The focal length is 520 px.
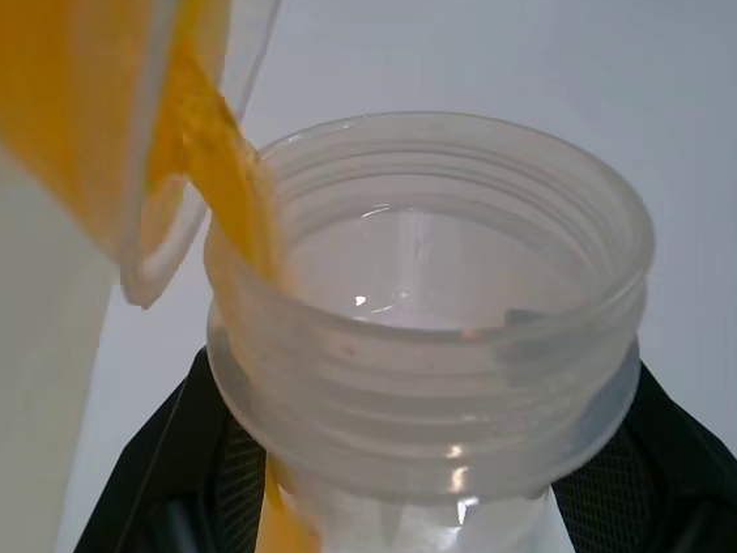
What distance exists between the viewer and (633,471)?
6.8 centimetres

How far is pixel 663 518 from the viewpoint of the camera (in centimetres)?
6.4

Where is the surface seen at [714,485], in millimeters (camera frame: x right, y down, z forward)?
(41, 25, 63)

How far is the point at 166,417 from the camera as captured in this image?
0.066 m

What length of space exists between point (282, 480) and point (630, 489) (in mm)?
48

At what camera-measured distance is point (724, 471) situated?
0.064 metres

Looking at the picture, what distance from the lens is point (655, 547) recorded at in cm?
6.5

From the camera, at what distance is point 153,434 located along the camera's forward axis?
6.4cm

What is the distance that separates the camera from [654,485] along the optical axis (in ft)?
0.214

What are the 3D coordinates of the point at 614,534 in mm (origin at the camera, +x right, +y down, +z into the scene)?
(33, 35, 70)

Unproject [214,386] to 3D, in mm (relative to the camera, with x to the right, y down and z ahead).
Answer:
(-21, 15, 69)

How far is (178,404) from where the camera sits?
67 mm

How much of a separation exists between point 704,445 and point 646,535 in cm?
1.4

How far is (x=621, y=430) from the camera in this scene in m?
0.070
